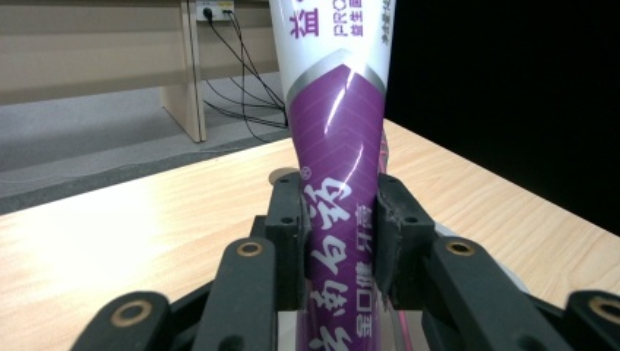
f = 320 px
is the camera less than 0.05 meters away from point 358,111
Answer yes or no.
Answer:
no
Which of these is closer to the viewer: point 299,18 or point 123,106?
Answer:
point 299,18
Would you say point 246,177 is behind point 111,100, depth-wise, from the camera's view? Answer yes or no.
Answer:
no
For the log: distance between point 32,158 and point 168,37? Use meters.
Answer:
0.81 meters
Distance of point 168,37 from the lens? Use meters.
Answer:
1.31 meters
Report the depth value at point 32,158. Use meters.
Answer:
1.38 meters
